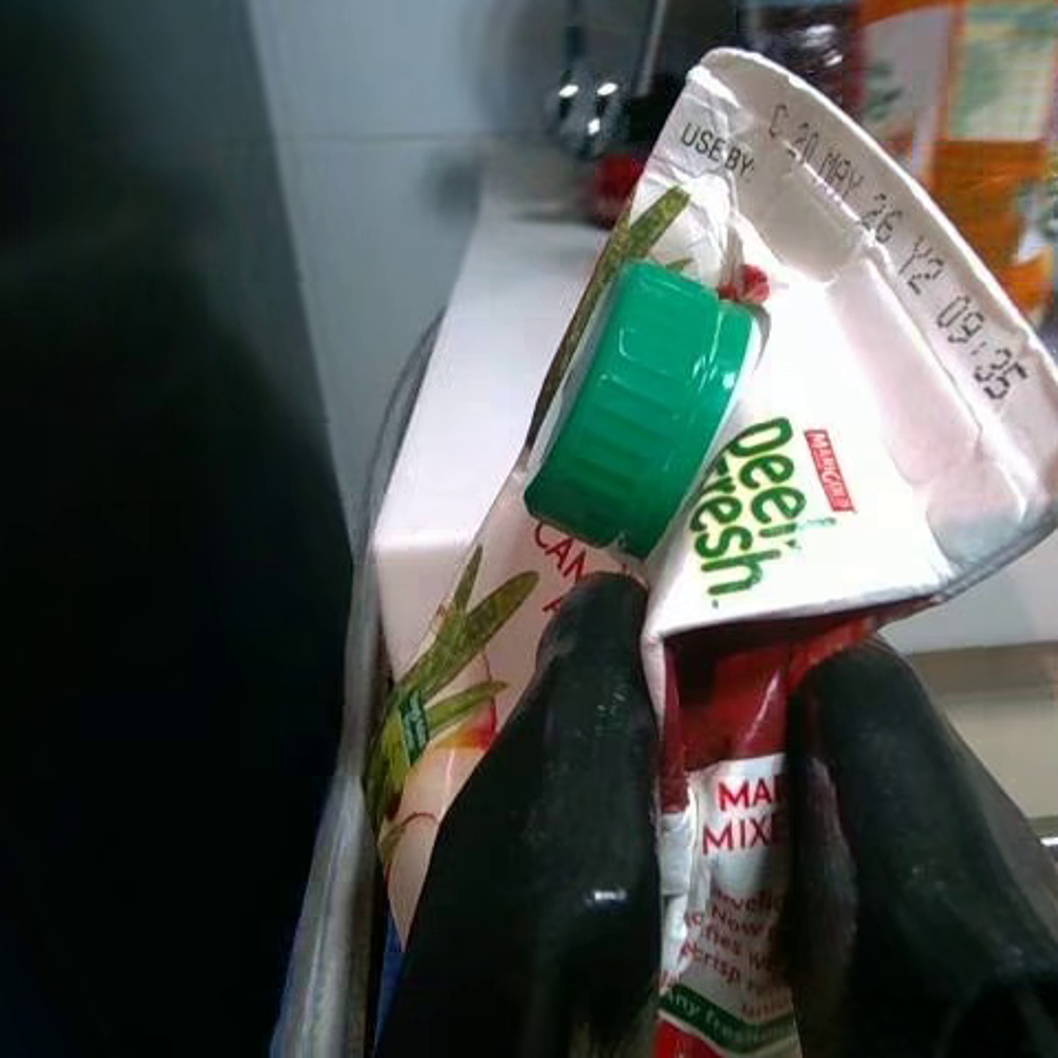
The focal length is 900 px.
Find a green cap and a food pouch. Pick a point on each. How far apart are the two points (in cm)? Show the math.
Green cap: at (666, 351), depth ≈ 8.5 cm
Food pouch: at (887, 439), depth ≈ 8.2 cm
Difference across the image ≈ 2.2 cm
Depth difference = 8.5 − 8.2 = 0.3 cm
Total distance = √(difference across the image² + depth difference²) = √(2.2² + 0.3²) = 2.2 cm
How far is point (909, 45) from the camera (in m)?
0.23
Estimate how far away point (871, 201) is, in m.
0.09
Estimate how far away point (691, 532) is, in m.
0.08
